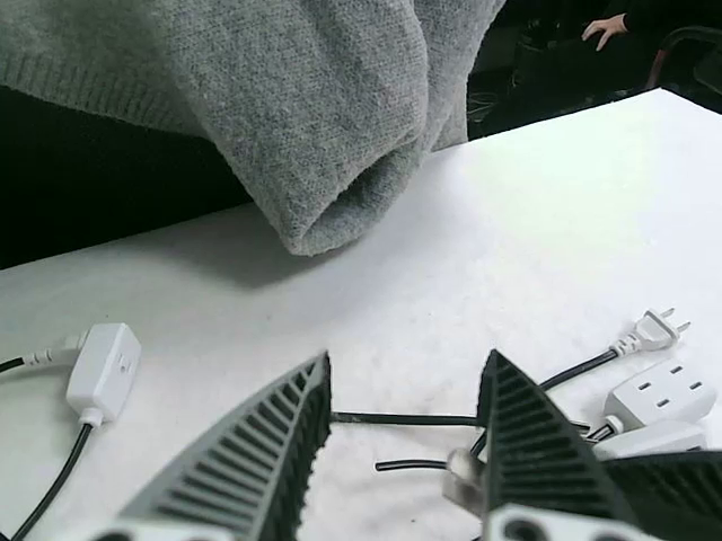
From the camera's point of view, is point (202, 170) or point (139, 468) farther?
point (202, 170)

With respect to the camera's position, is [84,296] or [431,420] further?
[84,296]

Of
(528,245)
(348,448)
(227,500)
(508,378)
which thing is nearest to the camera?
(227,500)

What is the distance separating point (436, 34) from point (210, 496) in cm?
31.0

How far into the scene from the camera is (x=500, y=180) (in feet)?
1.38

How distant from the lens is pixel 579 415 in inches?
10.43

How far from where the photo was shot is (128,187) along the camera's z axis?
422 mm

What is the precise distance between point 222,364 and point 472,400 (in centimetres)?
14.9

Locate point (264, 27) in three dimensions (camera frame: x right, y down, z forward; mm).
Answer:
(-47, -126, 271)

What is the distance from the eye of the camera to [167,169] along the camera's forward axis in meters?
0.42

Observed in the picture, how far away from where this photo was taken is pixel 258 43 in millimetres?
273

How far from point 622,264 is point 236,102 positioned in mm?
263

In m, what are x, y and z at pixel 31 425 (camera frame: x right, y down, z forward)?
(-0.181, 0.090, 0.288)

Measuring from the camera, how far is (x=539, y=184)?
409 millimetres

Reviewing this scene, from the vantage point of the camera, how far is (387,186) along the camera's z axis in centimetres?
35.4

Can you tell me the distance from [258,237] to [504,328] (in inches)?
7.91

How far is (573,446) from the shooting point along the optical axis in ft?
0.29

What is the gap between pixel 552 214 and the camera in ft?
1.24

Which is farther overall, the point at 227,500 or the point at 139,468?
the point at 139,468

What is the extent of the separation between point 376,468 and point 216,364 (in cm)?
12.2

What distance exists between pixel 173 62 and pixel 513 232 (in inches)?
9.69

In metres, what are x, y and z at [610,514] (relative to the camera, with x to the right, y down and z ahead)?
(0.038, 0.037, 0.075)

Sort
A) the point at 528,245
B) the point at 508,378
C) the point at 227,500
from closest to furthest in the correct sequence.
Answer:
the point at 227,500
the point at 508,378
the point at 528,245
